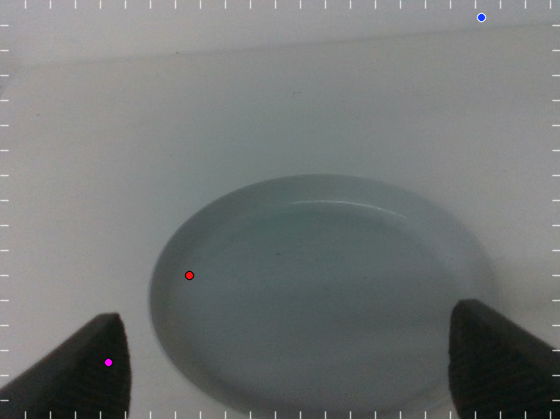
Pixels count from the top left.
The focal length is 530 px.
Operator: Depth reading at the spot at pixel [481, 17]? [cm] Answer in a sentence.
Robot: The camera sees the spot at pixel [481, 17] at a depth of 60.6 centimeters.
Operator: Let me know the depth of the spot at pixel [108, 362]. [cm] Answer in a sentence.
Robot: The camera is separated from the spot at pixel [108, 362] by 10.5 centimeters.
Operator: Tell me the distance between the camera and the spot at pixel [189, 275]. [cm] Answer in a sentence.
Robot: The spot at pixel [189, 275] appears at a camera distance of 31.9 centimeters.
